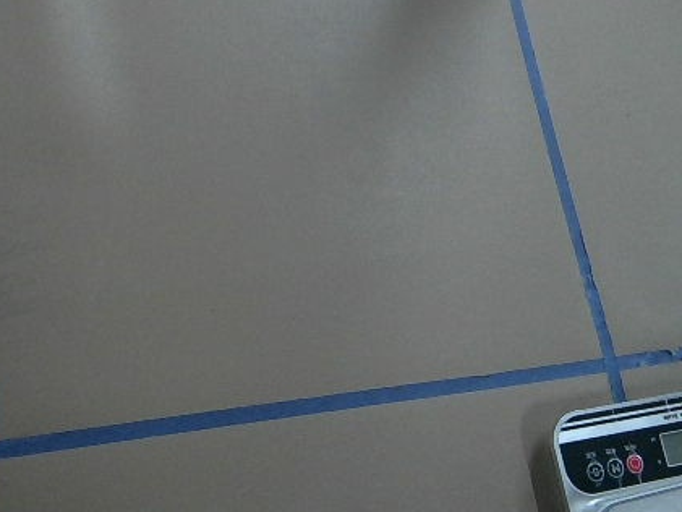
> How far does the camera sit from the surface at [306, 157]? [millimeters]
504 millimeters
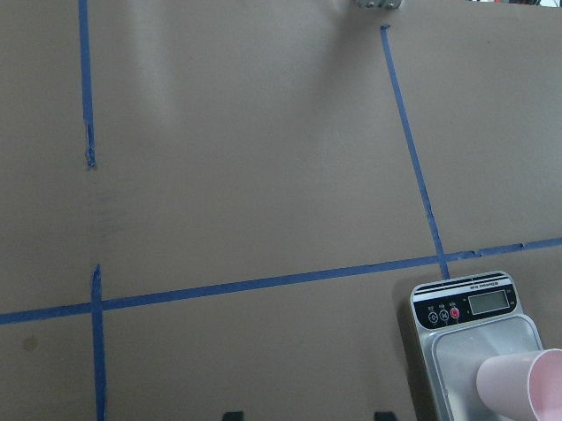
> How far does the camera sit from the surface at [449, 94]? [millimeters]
594 millimeters
